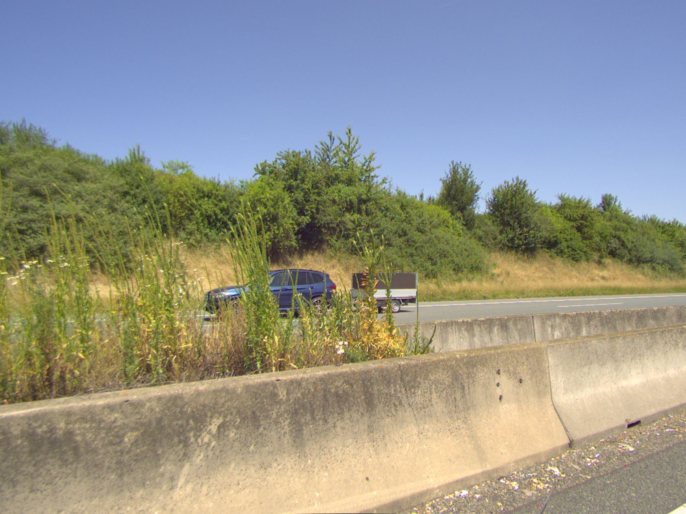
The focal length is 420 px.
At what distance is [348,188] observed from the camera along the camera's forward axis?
32059mm

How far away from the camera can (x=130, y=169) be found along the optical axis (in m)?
26.4

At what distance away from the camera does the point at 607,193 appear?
67.2m

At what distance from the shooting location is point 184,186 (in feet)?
86.4

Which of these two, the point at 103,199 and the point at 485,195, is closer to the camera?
the point at 103,199

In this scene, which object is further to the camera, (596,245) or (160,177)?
(596,245)

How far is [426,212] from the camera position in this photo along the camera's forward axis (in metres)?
33.6

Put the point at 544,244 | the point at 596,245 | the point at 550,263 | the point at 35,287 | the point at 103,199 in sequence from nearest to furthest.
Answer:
the point at 35,287, the point at 103,199, the point at 550,263, the point at 544,244, the point at 596,245

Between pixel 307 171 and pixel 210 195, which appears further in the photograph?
pixel 307 171

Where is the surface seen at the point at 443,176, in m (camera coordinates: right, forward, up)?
(9.68, 40.68, 7.49)

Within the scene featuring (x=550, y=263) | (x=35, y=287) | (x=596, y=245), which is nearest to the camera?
(x=35, y=287)

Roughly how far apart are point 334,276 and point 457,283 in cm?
2539

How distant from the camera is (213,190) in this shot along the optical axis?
89.9 feet

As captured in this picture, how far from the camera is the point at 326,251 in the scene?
3013cm

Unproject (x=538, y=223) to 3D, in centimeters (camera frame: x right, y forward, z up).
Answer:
(1919, 4100, 313)

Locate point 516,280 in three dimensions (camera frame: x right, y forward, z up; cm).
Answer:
(1406, 3393, -183)

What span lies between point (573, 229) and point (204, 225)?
39.2 meters

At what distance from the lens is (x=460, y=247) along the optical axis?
111 feet

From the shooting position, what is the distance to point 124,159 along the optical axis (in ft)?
87.6

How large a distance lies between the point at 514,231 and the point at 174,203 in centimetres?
3007

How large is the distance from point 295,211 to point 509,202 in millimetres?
23249

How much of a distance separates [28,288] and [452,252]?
31.9 meters

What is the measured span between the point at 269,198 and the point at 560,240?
33.0 metres
